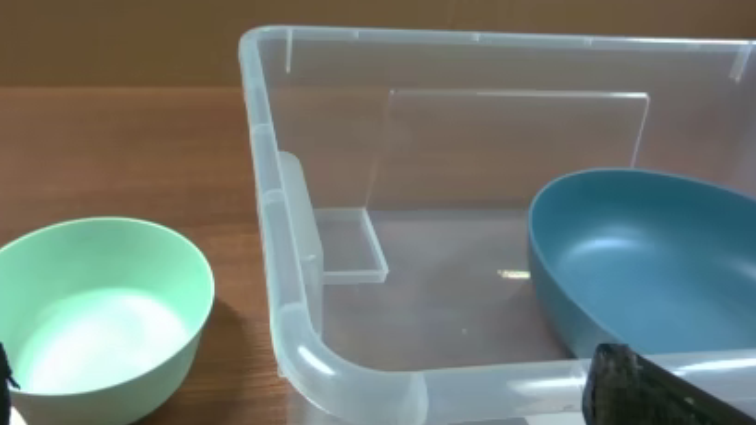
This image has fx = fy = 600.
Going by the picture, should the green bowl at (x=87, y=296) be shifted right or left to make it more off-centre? Left.
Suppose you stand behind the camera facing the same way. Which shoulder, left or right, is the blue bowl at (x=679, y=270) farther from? Left.
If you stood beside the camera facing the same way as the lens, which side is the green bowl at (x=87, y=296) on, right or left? Left.
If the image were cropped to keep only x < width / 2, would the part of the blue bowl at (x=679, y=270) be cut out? Yes.
